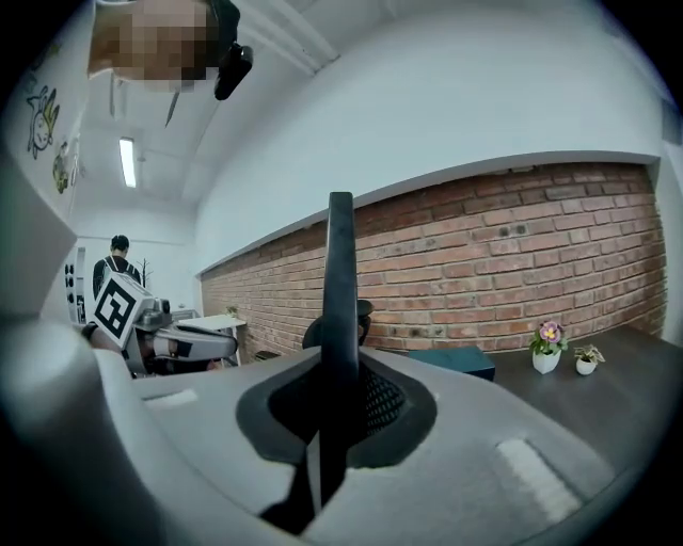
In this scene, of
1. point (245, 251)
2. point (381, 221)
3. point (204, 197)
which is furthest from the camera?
point (204, 197)

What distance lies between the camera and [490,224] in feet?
1.513

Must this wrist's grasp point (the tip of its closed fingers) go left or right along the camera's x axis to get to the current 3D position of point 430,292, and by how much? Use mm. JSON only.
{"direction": "right", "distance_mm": 354}

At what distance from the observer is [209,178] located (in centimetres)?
220.7

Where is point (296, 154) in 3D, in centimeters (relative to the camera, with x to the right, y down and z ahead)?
(-28.1, -69.0, 85.7)

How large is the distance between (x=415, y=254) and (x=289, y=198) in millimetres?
729

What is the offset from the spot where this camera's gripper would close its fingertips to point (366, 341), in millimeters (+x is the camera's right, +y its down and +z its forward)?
(124, 309, 623)

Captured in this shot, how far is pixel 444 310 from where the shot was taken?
0.552 metres

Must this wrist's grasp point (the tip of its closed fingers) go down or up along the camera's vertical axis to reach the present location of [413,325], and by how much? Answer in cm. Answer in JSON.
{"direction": "down", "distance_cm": 19.3}

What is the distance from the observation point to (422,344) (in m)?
0.590

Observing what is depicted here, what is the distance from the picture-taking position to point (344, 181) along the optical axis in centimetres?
65.6

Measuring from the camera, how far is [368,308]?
0.494 meters

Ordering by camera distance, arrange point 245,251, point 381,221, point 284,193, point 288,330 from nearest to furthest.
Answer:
1. point 381,221
2. point 284,193
3. point 288,330
4. point 245,251

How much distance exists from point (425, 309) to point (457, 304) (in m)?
0.125

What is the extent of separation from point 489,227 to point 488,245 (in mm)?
68

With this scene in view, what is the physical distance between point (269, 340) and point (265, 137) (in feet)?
5.789

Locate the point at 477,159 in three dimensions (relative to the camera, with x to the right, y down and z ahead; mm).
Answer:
(437, -346, 373)

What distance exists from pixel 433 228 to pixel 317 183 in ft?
1.879

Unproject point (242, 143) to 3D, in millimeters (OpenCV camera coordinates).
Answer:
(-1176, -1460, 1462)

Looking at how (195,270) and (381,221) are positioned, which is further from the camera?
(195,270)

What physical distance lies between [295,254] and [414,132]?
0.898 m

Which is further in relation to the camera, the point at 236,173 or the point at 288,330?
the point at 236,173

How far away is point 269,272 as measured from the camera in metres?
1.183

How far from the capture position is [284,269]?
1.079 meters

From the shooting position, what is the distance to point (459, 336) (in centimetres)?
51.3

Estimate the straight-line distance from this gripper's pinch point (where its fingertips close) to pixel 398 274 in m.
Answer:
0.605

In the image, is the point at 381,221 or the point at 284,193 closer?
the point at 381,221
